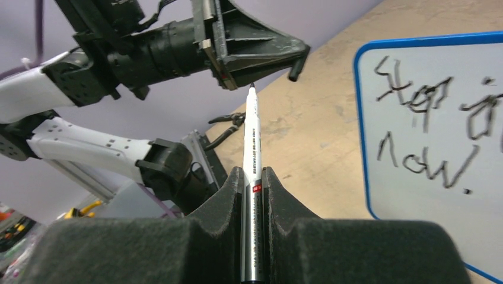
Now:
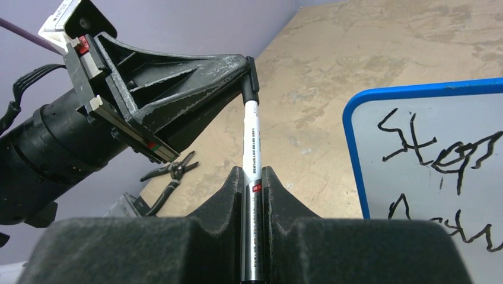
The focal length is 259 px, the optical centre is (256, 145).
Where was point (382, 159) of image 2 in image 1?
[376, 99]
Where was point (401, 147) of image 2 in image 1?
[389, 89]
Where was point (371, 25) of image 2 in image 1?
[455, 17]
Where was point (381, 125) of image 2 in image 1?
[377, 70]
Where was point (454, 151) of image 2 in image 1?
[421, 93]
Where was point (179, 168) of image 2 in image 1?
[240, 117]
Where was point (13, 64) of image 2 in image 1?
[143, 10]
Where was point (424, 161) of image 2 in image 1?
[403, 101]
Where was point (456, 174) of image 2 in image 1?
[423, 113]
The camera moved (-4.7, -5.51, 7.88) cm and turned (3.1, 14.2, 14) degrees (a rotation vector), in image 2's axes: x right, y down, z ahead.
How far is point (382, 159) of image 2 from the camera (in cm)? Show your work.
Match in image 1: (376, 99)
Lens distortion: small
With the camera's turn undone = (376, 99) rotated by (-3.1, -14.2, -14) degrees = (293, 98)
Shift in x = 293 - 382 = -89 px
Pixels from centre = 293 - 256 = 37 px
Depth = (focal length · move right - pixels from centre · move ahead) / shift = (259 · (-4.7) - 37 · 7.88) / (-89) = (-1217.3 - 291.56) / (-89) = -1508.86 / (-89) = 17.0 cm
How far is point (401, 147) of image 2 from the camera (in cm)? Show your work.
Match in image 1: (389, 89)
Lens distortion: small
With the camera's turn undone = (389, 89) rotated by (-3.1, -14.2, -14) degrees = (301, 87)
Shift in x = 301 - 401 = -100 px
Pixels from centre = 301 - 256 = 45 px
Depth = (focal length · move right - pixels from centre · move ahead) / shift = (259 · (-4.7) - 45 · 7.88) / (-100) = (-1217.3 - 354.6) / (-100) = -1571.9 / (-100) = 15.7 cm
